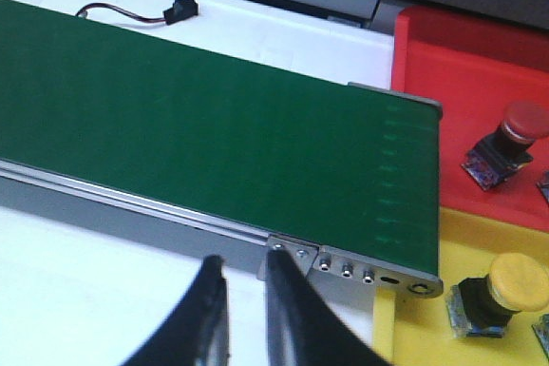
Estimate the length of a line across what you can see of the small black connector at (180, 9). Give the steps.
Actual size ≈ 4.0 cm
Opposite edges: (163, 16), (197, 3)
Apparent size = √((197 - 163)² + (16 - 3)²) = 36 px
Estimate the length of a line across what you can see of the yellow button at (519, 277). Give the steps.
Actual size ≈ 3.6 cm
Opposite edges: (519, 253), (519, 310)
Apparent size = 310 - 253 = 57 px
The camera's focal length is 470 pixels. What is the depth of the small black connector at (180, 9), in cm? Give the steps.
Depth = focal length · actual size / apparent size = 470 · 4.0 / 36 = 52.2 cm
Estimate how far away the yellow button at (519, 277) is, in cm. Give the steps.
Depth = focal length · actual size / apparent size = 470 · 3.6 / 57 = 29.7 cm
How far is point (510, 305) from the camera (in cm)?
28.7
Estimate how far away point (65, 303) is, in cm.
32.9
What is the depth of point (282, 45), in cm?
50.9
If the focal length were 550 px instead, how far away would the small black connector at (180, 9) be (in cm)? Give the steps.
Depth = focal length · actual size / apparent size = 550 · 4.0 / 36 = 61.1 cm
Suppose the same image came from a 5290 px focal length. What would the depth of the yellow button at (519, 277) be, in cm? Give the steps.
Depth = focal length · actual size / apparent size = 5290 · 3.6 / 57 = 334.1 cm
